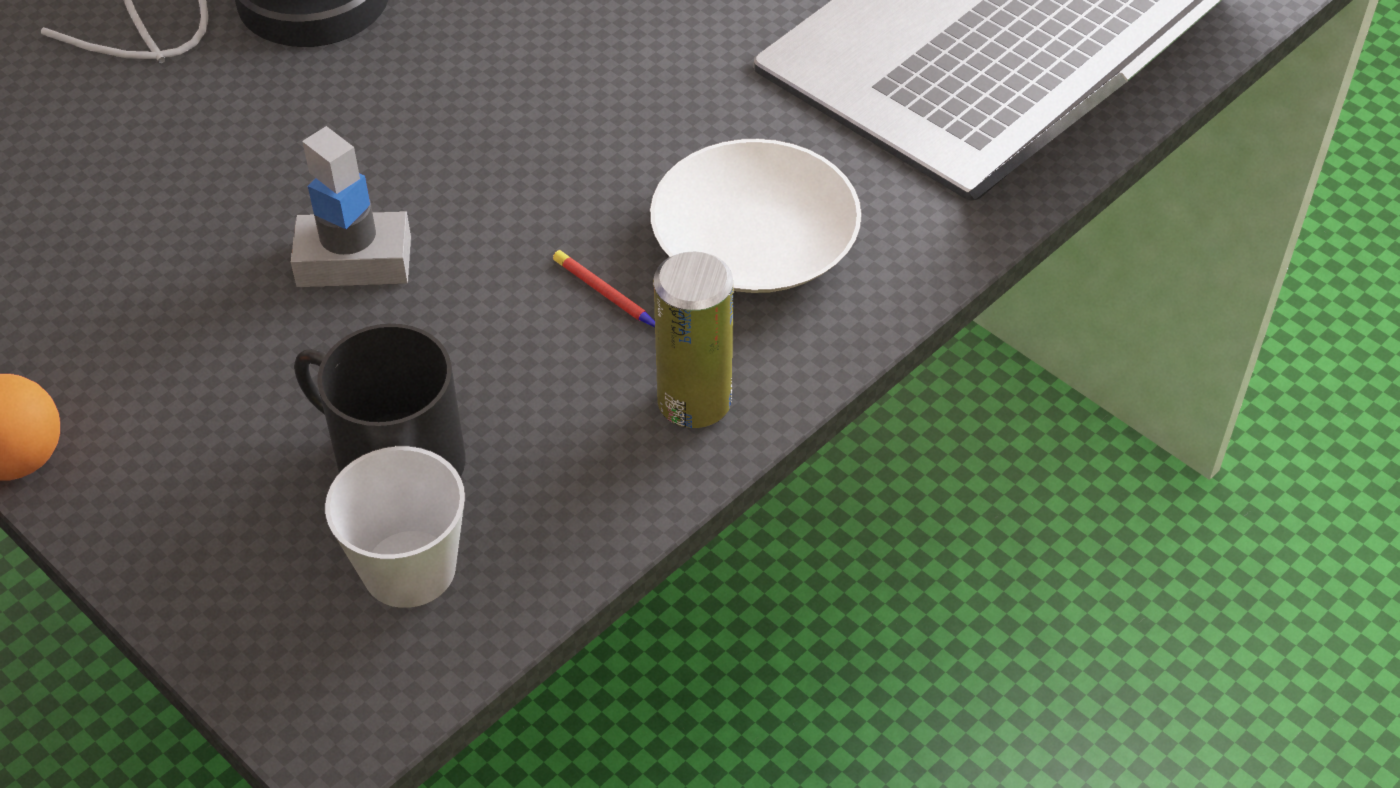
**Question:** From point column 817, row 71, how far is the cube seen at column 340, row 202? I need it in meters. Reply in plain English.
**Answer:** About 0.43 meters, straight-line.

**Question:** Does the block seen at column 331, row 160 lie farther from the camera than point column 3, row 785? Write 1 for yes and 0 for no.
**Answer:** 0

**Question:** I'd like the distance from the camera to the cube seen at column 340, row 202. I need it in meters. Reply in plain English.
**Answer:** The cube seen at column 340, row 202 sits about 1.40 meters away.

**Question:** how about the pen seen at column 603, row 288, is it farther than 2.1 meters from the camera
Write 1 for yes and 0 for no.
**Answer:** 0

